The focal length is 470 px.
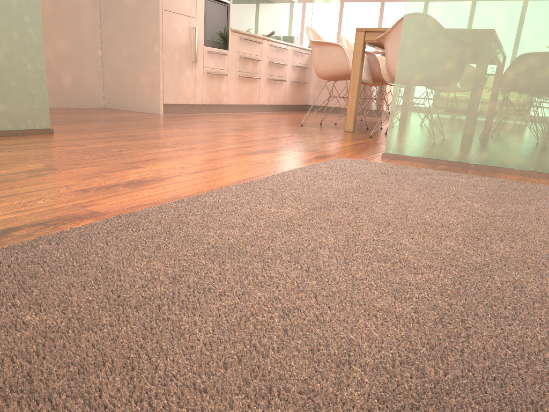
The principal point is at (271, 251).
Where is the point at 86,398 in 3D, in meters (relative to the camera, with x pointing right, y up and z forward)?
(-0.18, -0.14, 0.46)

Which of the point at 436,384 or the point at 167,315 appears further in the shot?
the point at 167,315

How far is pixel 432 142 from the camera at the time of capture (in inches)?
94.2

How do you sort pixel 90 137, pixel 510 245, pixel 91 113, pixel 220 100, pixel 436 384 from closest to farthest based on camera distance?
pixel 436 384 < pixel 510 245 < pixel 90 137 < pixel 91 113 < pixel 220 100

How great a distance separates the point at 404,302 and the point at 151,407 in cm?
42

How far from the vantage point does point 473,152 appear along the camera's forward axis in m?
2.32

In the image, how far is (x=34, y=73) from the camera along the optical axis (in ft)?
7.77

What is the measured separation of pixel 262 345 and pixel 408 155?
2.12 m

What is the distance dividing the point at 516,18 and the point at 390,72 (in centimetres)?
153

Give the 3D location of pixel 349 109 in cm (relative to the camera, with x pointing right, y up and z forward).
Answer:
(66, 120, 398)

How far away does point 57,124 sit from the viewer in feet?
9.75

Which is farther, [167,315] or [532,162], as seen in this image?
[532,162]

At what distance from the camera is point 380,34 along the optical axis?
373 centimetres

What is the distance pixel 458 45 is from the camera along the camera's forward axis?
2.23 meters

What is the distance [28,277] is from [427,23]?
2.22 metres

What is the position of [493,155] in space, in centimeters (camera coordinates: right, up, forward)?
(107, 46, 228)

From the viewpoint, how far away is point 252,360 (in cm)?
54

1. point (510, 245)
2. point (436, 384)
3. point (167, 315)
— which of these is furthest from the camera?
point (510, 245)

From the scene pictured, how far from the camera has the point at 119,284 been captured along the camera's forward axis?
2.35 feet

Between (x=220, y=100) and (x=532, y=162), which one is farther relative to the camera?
(x=220, y=100)

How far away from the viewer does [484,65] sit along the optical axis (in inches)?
86.5

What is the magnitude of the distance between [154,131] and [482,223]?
232cm

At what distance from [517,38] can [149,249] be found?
6.73 ft
